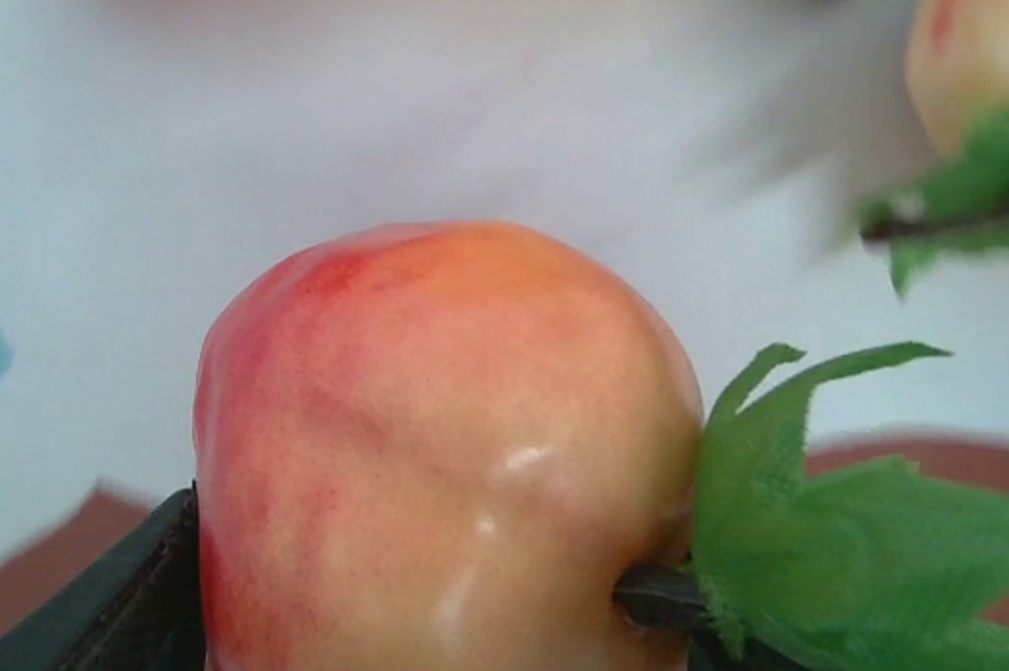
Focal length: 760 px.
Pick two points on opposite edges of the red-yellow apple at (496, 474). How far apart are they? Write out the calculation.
True span ≈ 5.2 cm
Endpoints: (198, 474), (691, 474)
Span in pixels = 691 - 198 = 493 px
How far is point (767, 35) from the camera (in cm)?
12.0
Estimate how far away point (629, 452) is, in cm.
7.4
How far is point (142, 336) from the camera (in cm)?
13.6
